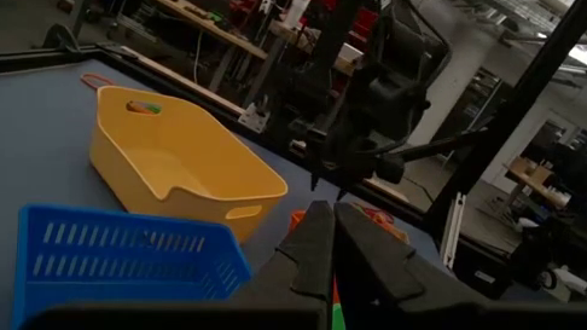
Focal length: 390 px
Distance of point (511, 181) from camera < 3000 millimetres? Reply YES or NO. NO
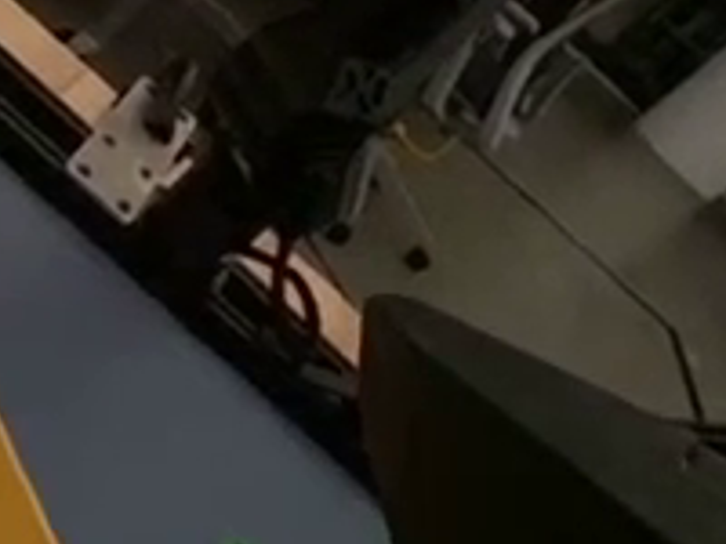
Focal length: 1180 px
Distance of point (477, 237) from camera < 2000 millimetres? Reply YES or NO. NO
